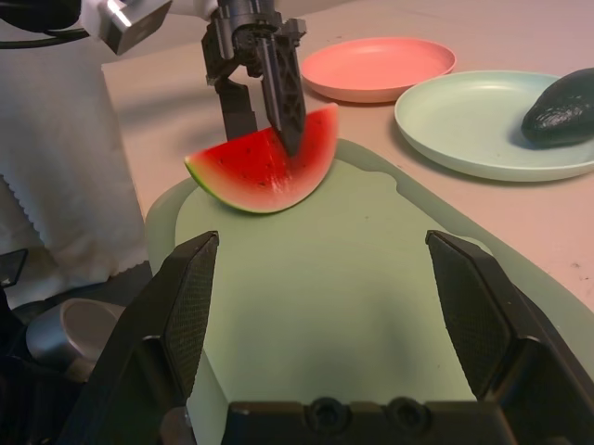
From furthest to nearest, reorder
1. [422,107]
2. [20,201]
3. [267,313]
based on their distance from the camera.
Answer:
1. [20,201]
2. [422,107]
3. [267,313]

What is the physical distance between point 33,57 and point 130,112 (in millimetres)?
571

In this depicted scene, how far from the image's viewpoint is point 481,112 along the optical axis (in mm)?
357

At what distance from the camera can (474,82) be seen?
377mm

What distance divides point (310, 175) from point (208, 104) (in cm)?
23.2

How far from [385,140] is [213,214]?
18.3cm

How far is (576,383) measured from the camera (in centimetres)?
6.8

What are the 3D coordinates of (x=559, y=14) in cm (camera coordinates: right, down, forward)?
(38.9, -30.4, 52.8)

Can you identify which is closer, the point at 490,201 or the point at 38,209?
the point at 490,201

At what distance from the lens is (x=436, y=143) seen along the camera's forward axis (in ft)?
1.06

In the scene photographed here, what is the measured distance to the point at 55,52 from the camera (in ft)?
2.70

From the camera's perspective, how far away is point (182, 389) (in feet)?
0.29

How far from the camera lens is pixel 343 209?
0.27 metres

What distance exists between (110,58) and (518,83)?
0.88m

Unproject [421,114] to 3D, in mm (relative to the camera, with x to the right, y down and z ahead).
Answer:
(126, -105, 354)

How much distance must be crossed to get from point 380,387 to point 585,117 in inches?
10.48

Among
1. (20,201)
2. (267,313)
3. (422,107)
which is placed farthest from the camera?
(20,201)

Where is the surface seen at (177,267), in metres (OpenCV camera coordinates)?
(-0.031, 0.012, 0.099)

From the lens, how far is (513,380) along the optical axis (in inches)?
3.16

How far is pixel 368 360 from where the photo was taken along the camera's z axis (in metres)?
0.19

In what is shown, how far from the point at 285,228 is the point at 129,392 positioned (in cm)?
19.7

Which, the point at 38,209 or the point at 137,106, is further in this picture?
the point at 38,209
